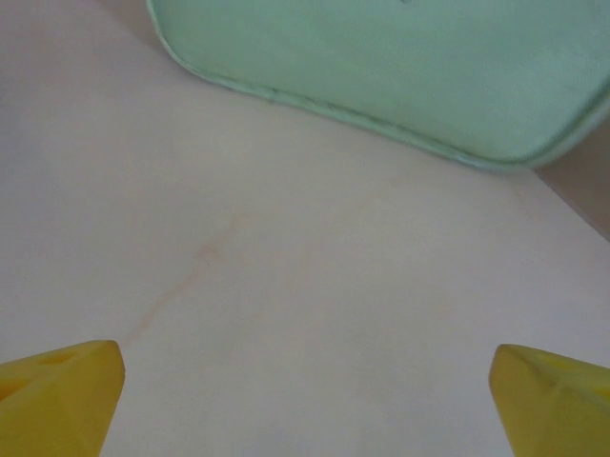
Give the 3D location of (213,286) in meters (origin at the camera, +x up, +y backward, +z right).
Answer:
(-0.027, -0.178, -0.042)

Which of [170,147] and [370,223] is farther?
[170,147]

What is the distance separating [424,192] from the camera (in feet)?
0.714

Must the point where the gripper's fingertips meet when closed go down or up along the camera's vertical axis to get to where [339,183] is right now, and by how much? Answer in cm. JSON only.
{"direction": "up", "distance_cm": 6.0}

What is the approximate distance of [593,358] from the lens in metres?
0.170

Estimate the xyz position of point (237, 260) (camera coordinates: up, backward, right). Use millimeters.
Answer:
(-16, -186, -32)

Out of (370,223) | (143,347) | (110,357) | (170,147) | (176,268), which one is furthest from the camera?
(170,147)

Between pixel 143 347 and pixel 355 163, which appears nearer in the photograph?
pixel 143 347

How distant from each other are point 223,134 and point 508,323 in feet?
0.620

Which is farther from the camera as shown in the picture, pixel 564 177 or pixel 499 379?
pixel 564 177

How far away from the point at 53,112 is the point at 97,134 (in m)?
0.037

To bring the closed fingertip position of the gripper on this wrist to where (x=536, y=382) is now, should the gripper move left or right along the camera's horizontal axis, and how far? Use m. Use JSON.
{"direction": "right", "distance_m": 0.048}

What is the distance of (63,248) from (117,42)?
0.180 m

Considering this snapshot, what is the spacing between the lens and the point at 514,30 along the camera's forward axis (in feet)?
0.533

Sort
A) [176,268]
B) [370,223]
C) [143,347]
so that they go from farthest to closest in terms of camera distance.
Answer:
1. [370,223]
2. [176,268]
3. [143,347]

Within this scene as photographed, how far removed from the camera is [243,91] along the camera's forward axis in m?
0.252

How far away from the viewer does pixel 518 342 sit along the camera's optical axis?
17.3 centimetres

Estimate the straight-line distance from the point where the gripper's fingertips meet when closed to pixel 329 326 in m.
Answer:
0.079

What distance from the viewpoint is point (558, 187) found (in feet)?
0.742

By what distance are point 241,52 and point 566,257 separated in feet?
0.719

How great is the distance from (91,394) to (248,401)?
82 mm

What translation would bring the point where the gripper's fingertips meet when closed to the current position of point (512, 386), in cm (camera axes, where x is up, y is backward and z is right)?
(-0.3, 0.8, 4.7)

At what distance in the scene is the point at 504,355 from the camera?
0.090 metres

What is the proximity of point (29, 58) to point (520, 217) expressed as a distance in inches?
13.49

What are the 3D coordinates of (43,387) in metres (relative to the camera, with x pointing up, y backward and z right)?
(-0.030, -0.068, -0.048)

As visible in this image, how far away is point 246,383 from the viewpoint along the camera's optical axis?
0.511 ft

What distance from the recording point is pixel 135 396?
150 millimetres
